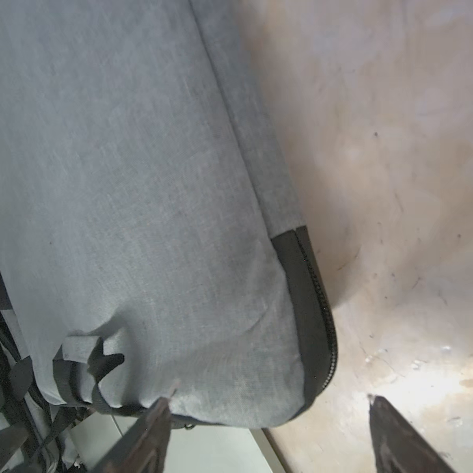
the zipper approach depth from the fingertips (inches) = 1.0
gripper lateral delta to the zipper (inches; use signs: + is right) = 0.9
